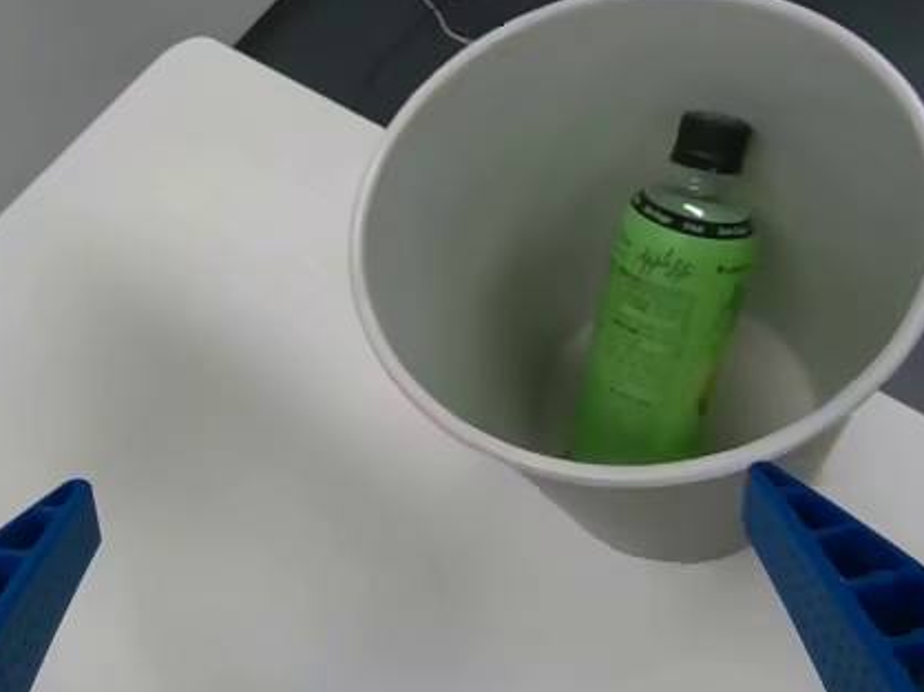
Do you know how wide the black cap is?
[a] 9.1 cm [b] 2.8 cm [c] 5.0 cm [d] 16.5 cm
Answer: b
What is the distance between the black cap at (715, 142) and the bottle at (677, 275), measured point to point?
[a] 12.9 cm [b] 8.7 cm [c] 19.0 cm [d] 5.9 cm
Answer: d
